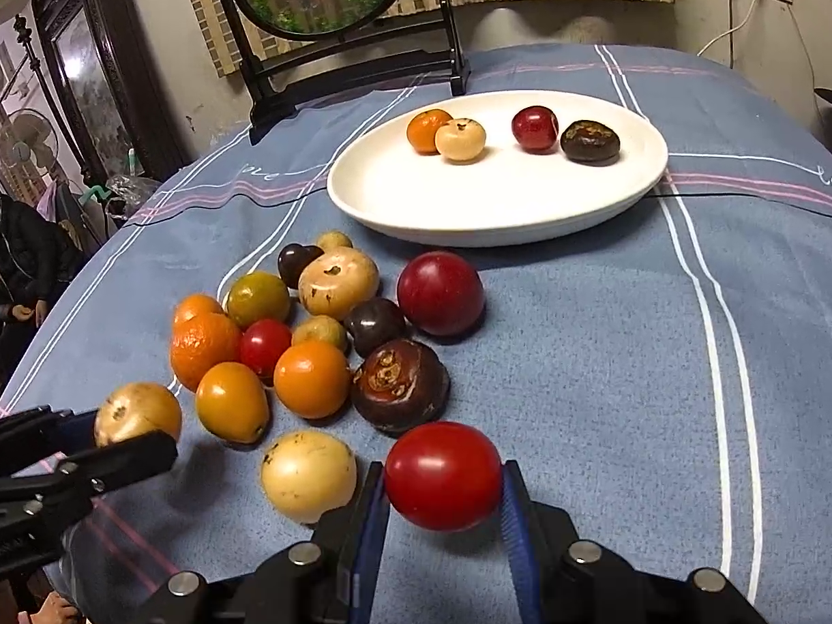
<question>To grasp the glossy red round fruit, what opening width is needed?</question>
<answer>32 mm</answer>
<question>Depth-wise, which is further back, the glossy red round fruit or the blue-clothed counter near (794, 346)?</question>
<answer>the blue-clothed counter</answer>
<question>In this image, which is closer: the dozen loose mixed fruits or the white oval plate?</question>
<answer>the dozen loose mixed fruits</answer>
